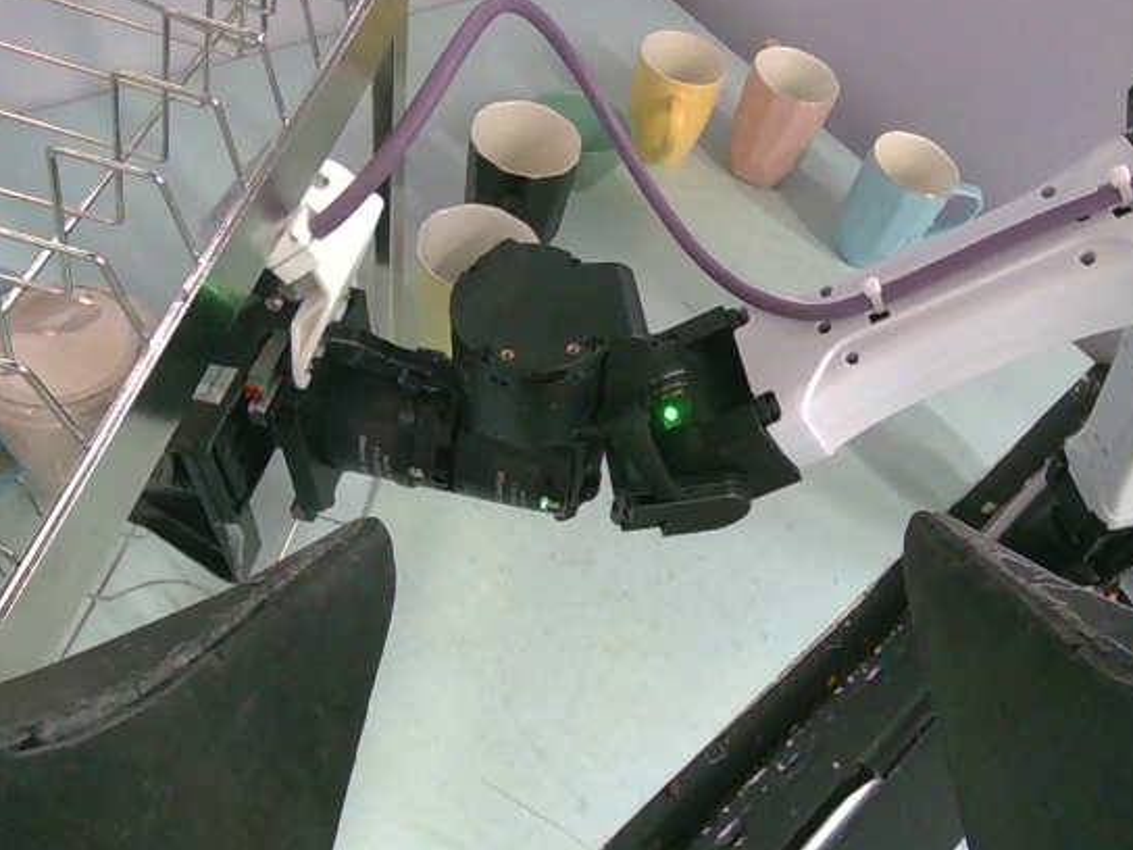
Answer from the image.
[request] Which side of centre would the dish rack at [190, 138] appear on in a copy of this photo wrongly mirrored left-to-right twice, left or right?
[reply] Left
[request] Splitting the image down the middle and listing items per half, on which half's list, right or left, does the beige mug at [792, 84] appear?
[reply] Right
